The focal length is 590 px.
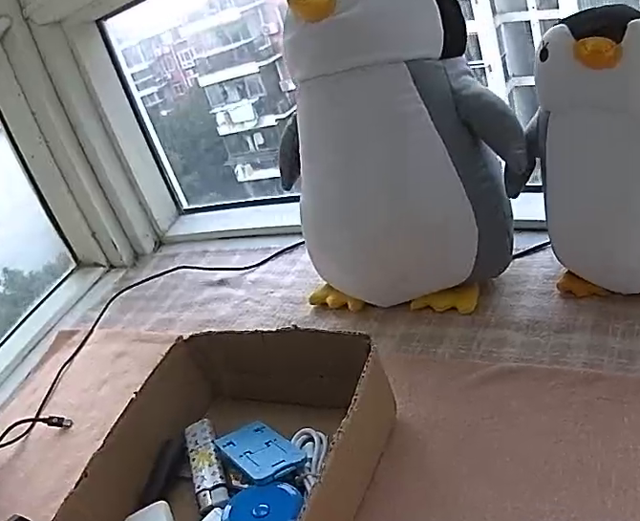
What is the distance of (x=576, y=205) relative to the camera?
388 mm

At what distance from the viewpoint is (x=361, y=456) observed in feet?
1.055

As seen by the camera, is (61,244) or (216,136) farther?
(61,244)

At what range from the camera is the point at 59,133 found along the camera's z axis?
673 mm

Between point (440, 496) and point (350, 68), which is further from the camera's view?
point (350, 68)

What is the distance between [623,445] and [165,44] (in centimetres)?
61.6

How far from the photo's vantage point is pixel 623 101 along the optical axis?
33.8 cm

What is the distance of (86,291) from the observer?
73.5 cm

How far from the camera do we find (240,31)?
59.1cm

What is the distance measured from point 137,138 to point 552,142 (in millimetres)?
522

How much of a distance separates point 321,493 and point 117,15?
610 millimetres

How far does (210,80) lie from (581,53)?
1.393 feet

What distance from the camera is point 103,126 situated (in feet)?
2.275

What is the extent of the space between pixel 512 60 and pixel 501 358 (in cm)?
25.8

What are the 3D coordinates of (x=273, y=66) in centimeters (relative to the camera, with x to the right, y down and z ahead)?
(-5.4, -20.4, 59.8)

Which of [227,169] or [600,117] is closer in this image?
[600,117]

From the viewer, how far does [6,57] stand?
622 millimetres

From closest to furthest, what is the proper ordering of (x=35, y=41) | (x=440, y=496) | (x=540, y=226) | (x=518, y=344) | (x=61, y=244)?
(x=440, y=496), (x=518, y=344), (x=540, y=226), (x=35, y=41), (x=61, y=244)

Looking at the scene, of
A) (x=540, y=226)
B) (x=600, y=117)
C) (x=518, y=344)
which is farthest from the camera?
(x=540, y=226)

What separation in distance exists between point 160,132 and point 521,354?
536 mm

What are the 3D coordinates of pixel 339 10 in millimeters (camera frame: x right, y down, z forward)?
(7, -177, 390)

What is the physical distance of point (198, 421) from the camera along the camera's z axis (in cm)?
43.5

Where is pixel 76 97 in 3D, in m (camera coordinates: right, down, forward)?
(-0.300, -0.209, 0.664)
